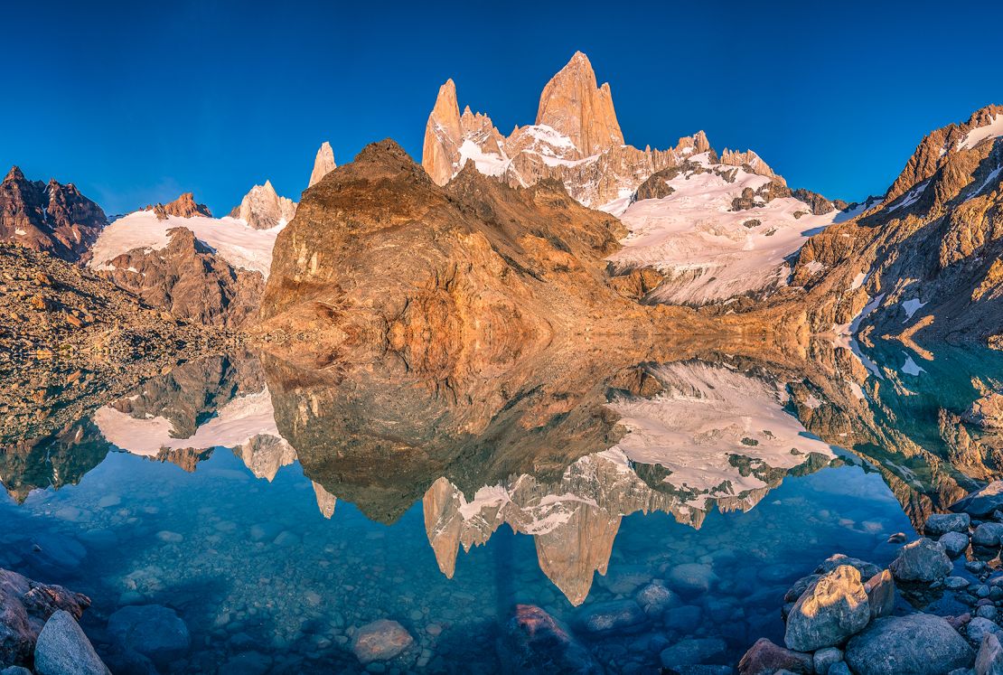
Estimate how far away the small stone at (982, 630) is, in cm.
561.9
